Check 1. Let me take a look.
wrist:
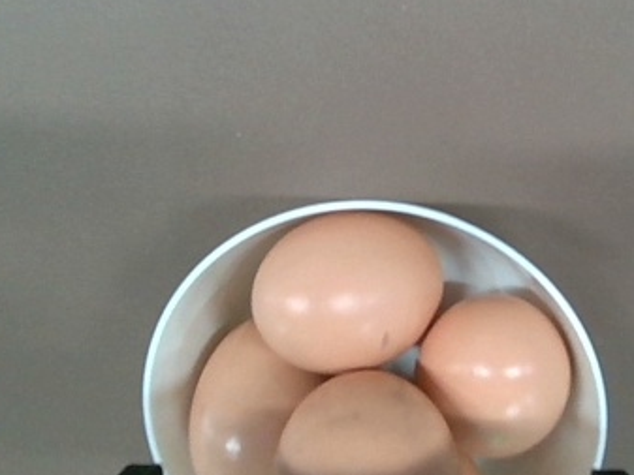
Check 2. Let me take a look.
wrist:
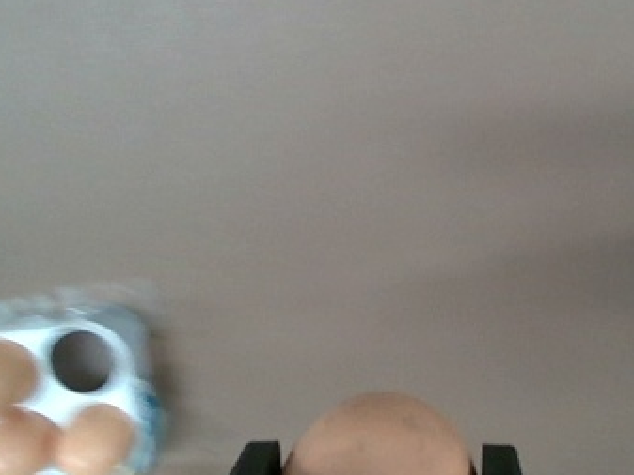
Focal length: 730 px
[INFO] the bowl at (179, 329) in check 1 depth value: 8 inches
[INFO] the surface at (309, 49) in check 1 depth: 8 inches
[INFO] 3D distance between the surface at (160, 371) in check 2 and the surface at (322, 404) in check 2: 4 inches
